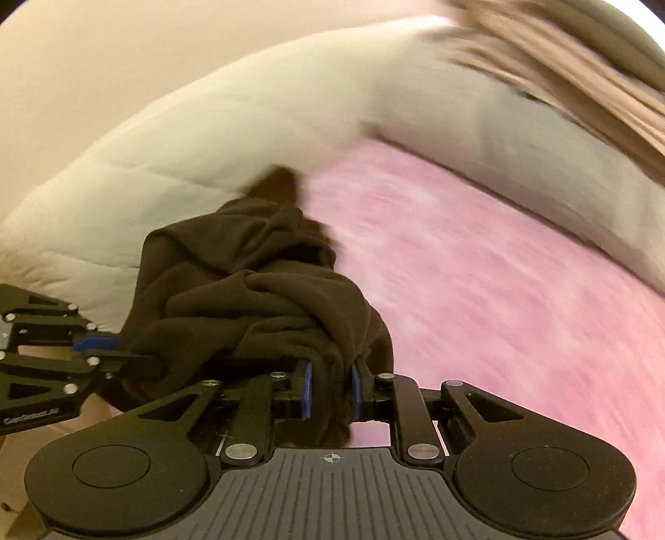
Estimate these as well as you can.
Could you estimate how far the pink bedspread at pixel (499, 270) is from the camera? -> 37.9 centimeters.
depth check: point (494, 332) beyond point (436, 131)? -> No.
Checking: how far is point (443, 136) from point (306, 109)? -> 24.6 centimeters.
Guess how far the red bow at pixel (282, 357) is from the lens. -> The camera can't see the red bow from here.
